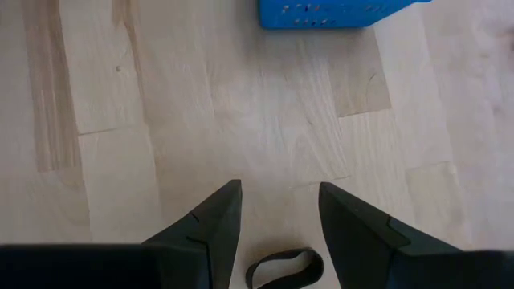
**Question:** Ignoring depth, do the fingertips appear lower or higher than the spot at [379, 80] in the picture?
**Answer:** lower

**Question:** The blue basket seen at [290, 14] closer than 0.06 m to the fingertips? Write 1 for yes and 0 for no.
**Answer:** 0

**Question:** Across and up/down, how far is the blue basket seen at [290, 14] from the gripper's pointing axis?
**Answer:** right 0.011 m / up 0.077 m

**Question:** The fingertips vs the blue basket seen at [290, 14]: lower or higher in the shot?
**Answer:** lower

